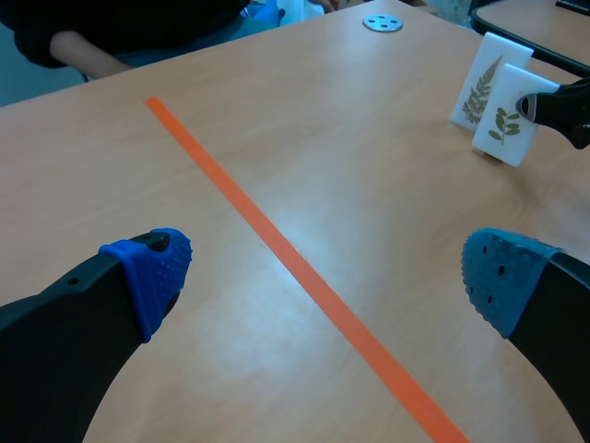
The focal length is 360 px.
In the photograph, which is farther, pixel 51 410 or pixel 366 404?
pixel 366 404

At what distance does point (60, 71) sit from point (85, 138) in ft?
2.042

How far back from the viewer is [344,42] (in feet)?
2.105

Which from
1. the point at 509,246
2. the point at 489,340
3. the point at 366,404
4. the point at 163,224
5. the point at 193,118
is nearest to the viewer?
the point at 509,246

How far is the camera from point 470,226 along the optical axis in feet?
1.240

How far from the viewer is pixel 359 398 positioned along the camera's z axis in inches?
10.50

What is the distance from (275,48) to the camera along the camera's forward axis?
617 mm

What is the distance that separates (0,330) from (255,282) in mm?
272

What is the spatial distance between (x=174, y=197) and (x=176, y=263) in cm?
30.6

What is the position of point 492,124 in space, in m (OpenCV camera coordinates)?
(0.227, -0.122, 0.419)

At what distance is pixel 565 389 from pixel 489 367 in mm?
233

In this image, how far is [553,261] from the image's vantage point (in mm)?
80

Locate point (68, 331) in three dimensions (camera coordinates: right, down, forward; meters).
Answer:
(-0.045, 0.020, 0.070)

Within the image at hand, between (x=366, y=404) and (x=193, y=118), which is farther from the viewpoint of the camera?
(x=193, y=118)

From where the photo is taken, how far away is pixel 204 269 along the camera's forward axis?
1.097 feet

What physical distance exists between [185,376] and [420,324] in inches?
7.65

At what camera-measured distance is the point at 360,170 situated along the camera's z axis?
0.428 m

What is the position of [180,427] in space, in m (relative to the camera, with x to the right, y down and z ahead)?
(-0.083, 0.139, 0.251)

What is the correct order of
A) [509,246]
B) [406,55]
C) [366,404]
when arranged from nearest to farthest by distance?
[509,246]
[366,404]
[406,55]

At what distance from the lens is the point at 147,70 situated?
1.832ft

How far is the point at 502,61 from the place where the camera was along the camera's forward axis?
1.370ft

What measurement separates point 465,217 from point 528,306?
324mm

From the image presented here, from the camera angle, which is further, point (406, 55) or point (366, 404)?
point (406, 55)
